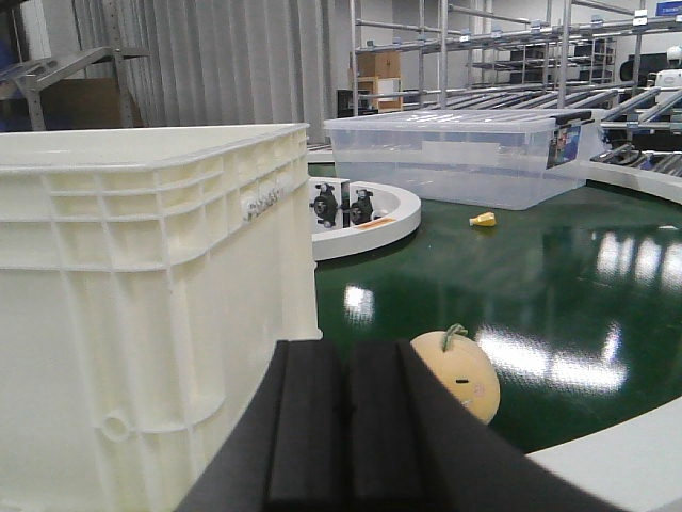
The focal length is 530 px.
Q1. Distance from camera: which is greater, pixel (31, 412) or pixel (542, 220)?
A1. pixel (542, 220)

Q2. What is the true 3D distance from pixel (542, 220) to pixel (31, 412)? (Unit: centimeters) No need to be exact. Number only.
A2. 81

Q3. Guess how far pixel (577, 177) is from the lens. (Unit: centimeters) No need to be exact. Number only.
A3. 111

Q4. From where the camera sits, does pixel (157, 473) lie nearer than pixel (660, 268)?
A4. Yes.

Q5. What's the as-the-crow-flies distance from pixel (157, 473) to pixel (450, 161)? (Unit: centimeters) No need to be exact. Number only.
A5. 87

